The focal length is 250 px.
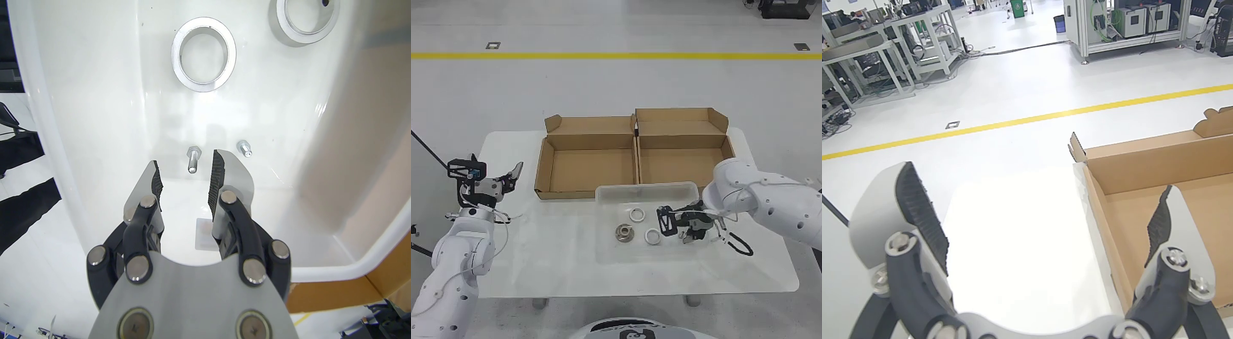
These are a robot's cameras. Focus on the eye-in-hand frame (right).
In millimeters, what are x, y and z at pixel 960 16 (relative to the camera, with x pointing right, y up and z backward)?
(-1892, 4302, -6985)

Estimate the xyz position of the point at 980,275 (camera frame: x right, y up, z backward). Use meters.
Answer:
(-0.064, -0.146, -0.335)

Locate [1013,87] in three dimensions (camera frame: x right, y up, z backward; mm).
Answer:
(-157, 909, -2741)

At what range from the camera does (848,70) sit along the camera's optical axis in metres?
3.420

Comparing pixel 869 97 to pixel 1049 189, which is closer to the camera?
pixel 1049 189

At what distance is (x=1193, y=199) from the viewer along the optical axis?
0.352 meters

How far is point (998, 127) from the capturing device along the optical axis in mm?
2093

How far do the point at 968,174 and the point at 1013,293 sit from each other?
143.3 cm

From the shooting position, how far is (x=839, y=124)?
9.495 feet

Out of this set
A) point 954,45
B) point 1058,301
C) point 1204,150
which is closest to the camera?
point 1058,301

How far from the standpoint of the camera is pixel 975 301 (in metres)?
0.307

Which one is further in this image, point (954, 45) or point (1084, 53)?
point (954, 45)

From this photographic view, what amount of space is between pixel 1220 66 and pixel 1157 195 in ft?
8.698

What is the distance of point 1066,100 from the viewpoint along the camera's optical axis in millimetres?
2242

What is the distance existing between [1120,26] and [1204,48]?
95.0 centimetres

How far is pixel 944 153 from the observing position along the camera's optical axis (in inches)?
76.86

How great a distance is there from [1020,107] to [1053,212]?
2.042 metres

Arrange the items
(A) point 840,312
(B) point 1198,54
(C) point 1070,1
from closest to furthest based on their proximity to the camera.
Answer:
(A) point 840,312 < (B) point 1198,54 < (C) point 1070,1

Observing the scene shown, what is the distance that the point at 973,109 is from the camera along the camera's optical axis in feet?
8.168

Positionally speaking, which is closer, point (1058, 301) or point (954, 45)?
point (1058, 301)

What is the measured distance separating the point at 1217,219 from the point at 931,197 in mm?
1537

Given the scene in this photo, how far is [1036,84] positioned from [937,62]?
1705 millimetres

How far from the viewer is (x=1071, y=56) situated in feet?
10.384
